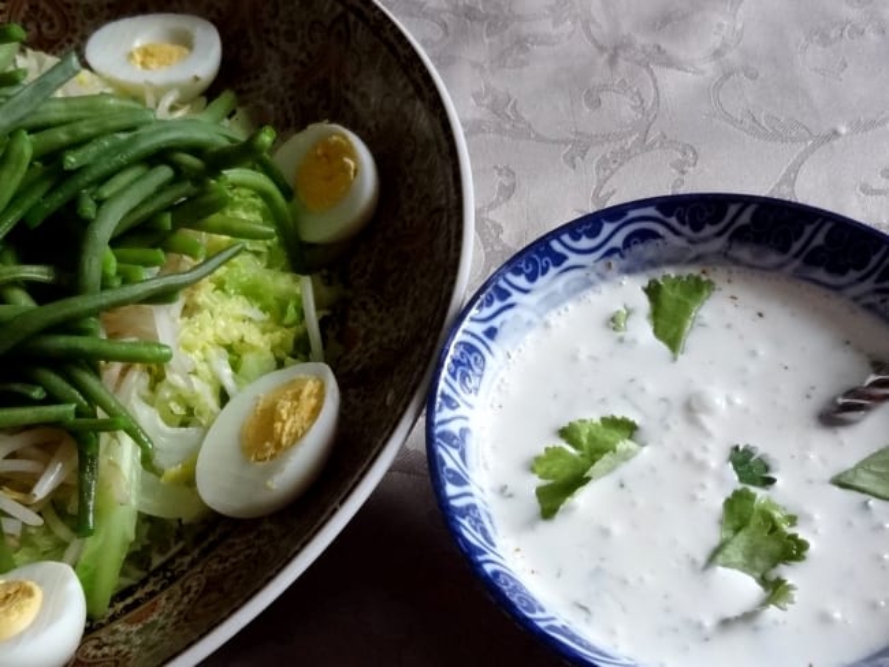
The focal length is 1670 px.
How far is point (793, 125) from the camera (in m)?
0.618
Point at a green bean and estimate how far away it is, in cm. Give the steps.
Location: (127, 157)
Edge pixels: (25, 215), (215, 126)
Size in pixels = sqrt((215 - 25)^2 + (215 - 126)^2) = 210 px
Actual size: about 6.6 cm
Distance = focal length * actual size / size in pixels = 1670 * 6.6 / 210 = 52.5 cm
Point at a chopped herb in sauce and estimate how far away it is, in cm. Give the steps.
Location: (581, 458)
Edge pixels: (536, 495), (631, 420)
Size in pixels = sqrt((631 - 536)^2 + (495 - 420)^2) = 121 px
Actual size: about 3.4 cm
Distance = focal length * actual size / size in pixels = 1670 * 3.4 / 121 = 46.9 cm
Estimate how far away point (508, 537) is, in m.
0.465
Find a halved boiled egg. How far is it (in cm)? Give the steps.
Location: (270, 442)
Edge pixels: (212, 507), (330, 368)
Size in pixels = sqrt((330 - 212)^2 + (507 - 368)^2) = 182 px
Actual size: about 5.4 cm
Distance = focal length * actual size / size in pixels = 1670 * 5.4 / 182 = 49.5 cm
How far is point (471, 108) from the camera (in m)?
0.648
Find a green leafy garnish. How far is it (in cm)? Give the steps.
Location: (759, 543)
Edge pixels: (736, 489), (787, 606)
Size in pixels = sqrt((787 - 736)^2 + (606 - 489)^2) = 128 px
Actual size: about 3.5 cm
Distance = focal length * actual size / size in pixels = 1670 * 3.5 / 128 = 45.7 cm
